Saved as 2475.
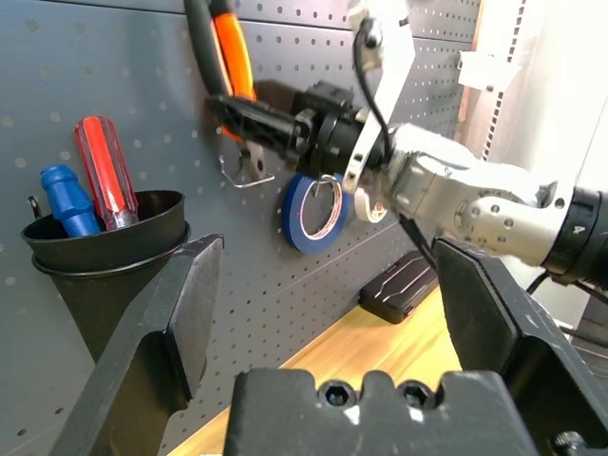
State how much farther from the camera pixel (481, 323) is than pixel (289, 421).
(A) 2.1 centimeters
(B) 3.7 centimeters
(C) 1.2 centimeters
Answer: (B) 3.7 centimeters
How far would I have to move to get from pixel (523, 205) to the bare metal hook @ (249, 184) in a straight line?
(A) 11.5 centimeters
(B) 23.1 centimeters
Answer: (B) 23.1 centimeters
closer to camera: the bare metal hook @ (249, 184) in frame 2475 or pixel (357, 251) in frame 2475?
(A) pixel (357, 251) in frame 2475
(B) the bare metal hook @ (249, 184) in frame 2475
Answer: (B) the bare metal hook @ (249, 184) in frame 2475
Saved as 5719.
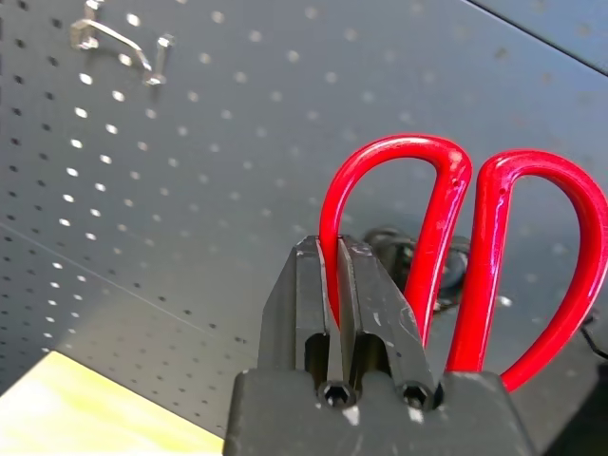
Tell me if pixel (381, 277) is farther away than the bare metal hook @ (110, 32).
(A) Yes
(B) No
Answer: (B) No
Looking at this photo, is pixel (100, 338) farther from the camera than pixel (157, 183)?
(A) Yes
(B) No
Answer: (A) Yes
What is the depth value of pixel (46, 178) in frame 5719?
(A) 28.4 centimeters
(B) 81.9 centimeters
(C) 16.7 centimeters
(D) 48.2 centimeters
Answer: (A) 28.4 centimeters
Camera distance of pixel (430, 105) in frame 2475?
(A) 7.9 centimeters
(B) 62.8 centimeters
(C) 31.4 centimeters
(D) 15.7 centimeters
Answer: (B) 62.8 centimeters
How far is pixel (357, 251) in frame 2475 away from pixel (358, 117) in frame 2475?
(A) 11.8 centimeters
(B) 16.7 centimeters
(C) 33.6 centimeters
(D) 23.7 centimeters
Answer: (C) 33.6 centimeters
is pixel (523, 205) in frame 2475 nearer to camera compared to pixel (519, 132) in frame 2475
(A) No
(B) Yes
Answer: (B) Yes
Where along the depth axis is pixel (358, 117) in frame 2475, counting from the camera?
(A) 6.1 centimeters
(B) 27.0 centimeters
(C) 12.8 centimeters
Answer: (B) 27.0 centimeters
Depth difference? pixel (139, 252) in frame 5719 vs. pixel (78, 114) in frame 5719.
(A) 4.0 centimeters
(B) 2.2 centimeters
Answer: (A) 4.0 centimeters
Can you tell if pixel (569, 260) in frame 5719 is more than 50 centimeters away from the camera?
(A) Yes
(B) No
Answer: (B) No
